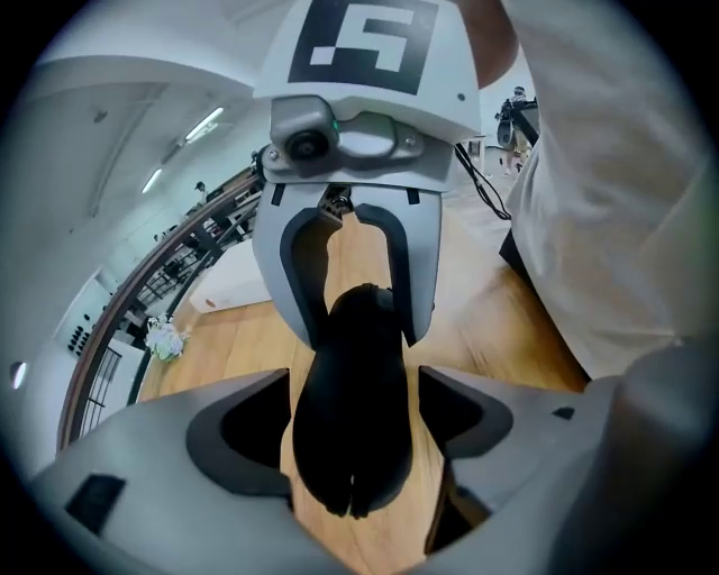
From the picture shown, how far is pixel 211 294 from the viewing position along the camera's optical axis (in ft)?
1.07

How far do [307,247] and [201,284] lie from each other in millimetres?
462

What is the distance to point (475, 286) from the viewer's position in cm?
23.3

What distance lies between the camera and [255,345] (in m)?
0.27

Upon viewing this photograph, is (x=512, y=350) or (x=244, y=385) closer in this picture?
(x=244, y=385)

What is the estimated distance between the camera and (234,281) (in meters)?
0.32

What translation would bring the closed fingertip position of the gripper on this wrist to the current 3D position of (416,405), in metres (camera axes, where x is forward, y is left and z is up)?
(0.045, -0.054, -0.075)

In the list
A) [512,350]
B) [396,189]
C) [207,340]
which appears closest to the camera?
[396,189]

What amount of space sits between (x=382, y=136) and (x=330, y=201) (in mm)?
50

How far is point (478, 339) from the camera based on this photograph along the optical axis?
7.16 inches

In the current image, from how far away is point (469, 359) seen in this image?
17.0 cm

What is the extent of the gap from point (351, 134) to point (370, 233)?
35.0 cm

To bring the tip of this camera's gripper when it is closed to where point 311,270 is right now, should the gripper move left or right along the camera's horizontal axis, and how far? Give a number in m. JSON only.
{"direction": "left", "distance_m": 0.044}

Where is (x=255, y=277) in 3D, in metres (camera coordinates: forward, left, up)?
(0.300, 0.198, 0.016)

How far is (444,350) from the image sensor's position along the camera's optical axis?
18.7 centimetres

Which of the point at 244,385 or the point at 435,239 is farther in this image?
the point at 435,239

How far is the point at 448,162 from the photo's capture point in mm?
89

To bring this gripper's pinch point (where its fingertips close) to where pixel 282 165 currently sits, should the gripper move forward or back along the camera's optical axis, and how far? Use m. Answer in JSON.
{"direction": "back", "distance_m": 0.024}

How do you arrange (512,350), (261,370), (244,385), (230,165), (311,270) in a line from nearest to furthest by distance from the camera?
(244,385)
(311,270)
(512,350)
(261,370)
(230,165)

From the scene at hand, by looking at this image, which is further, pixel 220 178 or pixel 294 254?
pixel 220 178

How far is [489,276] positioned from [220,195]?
145.5 centimetres

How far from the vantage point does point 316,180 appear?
9.5 centimetres

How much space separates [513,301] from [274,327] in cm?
38.9

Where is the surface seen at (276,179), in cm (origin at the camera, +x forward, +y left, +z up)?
(9.5, 5.3, 7.0)

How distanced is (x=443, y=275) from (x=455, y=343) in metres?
0.12

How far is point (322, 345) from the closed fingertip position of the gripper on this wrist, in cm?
3.5

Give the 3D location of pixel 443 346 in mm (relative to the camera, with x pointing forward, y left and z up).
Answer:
(191, -104, -74)
